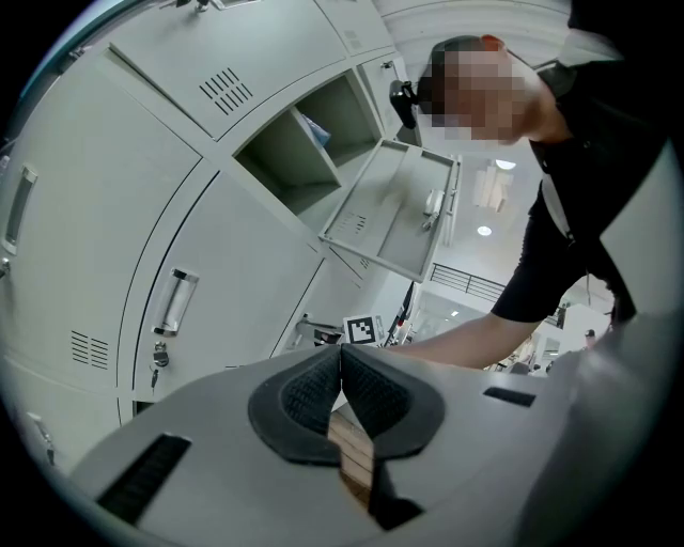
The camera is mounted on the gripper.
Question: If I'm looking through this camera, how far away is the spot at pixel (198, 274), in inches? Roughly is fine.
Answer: About 8 inches from the camera.

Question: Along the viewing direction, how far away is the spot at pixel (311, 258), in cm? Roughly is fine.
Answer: It's 38 centimeters away.

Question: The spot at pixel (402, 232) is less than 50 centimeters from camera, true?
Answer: Yes.

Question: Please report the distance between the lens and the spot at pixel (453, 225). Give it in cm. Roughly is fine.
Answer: 483 centimeters, roughly.

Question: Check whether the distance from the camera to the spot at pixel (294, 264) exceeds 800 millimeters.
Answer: No.

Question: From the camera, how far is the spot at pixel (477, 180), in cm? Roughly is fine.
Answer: Its depth is about 320 centimeters.

